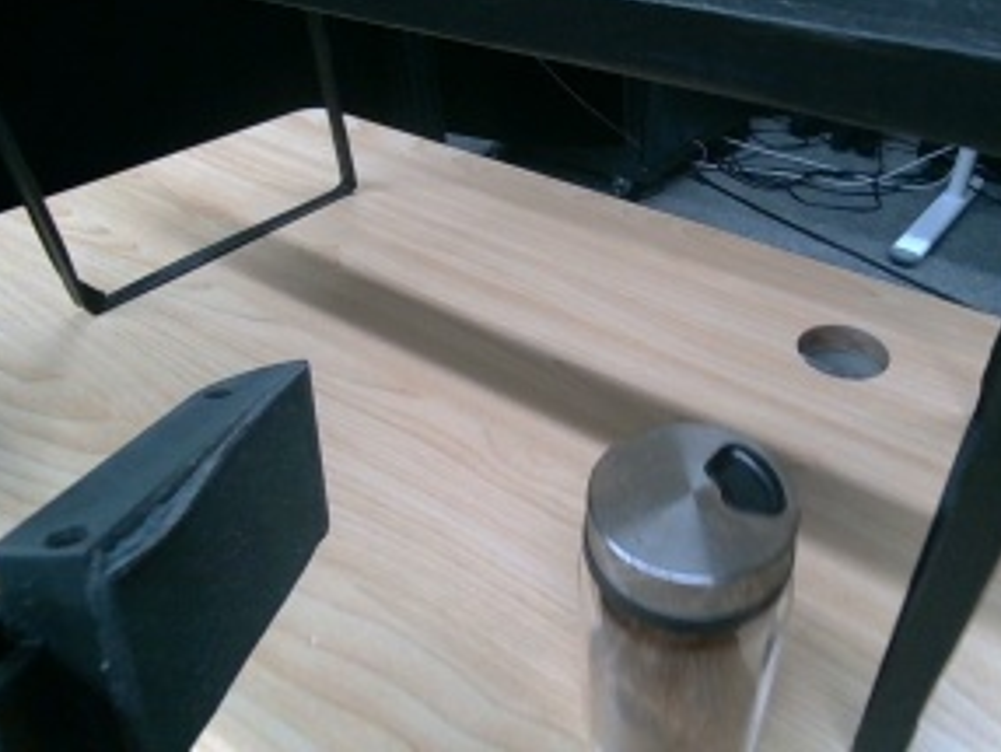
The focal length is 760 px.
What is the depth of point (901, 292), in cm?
48.6
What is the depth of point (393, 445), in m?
0.373
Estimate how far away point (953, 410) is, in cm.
39.3
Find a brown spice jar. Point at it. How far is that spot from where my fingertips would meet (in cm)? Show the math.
Where the fingertips would meet: at (664, 376), depth ≈ 11.2 cm
Brown spice jar: at (687, 585), depth ≈ 18.8 cm
Forward = object depth - fingertip depth = 18.8 - 11.2 = 7.6 cm
Right of the fingertips ≈ 1.2 cm
Down from the fingertips ≈ 5.6 cm
Total distance = √(forward² + right² + down²) = √(7.6² + 1.2² + 5.6²) = 9.5 cm
